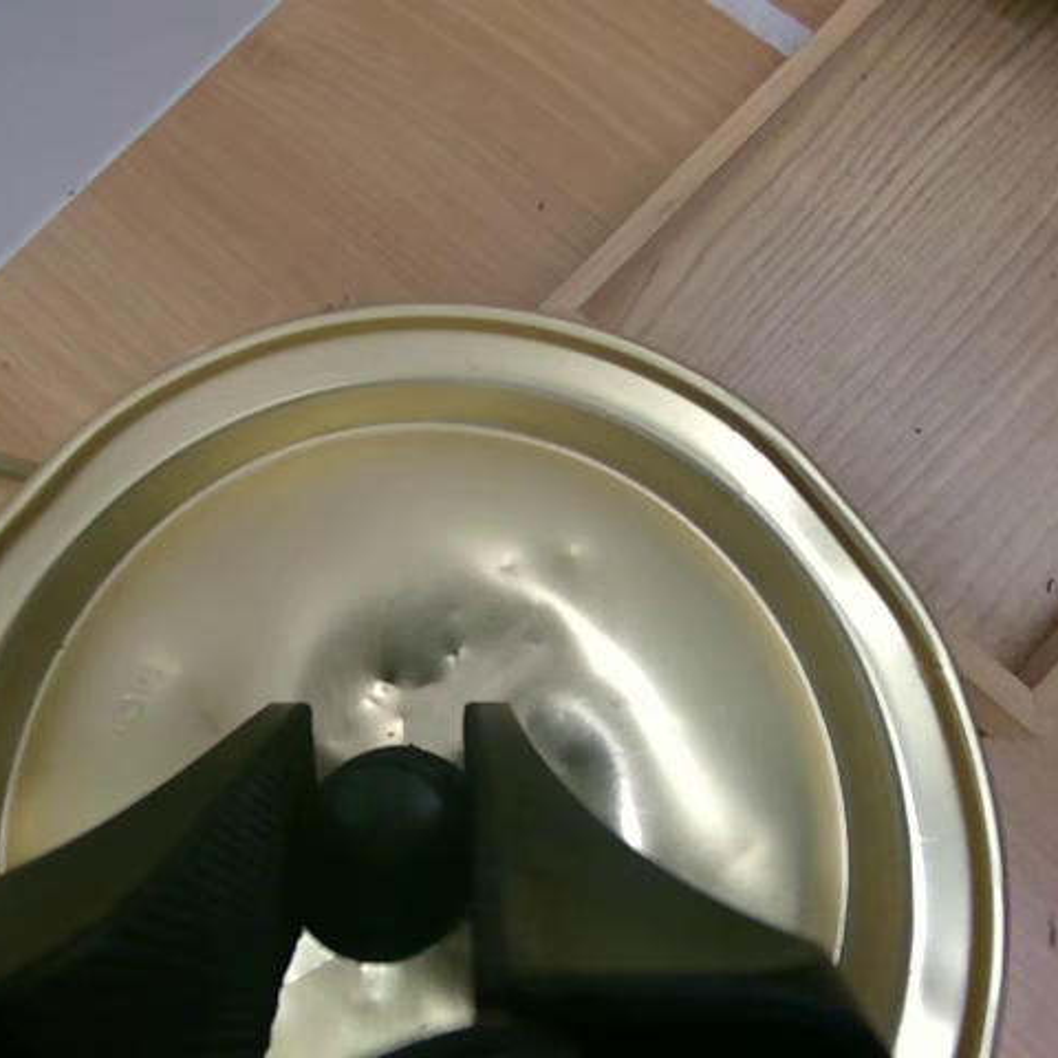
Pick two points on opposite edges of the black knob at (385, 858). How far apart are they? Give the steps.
Physical size ≈ 2.7 cm
Edge pixels: (385, 748), (385, 962)
Apparent size = 962 − 748 = 214 px
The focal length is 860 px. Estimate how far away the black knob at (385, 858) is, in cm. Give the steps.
Depth = focal length × physical size ÷ apparent size = 860 × 2.7 ÷ 214 = 10.9 cm
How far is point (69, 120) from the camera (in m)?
0.28
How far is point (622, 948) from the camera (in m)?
0.06
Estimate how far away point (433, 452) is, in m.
0.14
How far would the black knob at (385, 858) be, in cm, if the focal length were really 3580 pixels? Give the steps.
Depth = focal length × physical size ÷ apparent size = 3580 × 2.7 ÷ 214 = 45.2 cm
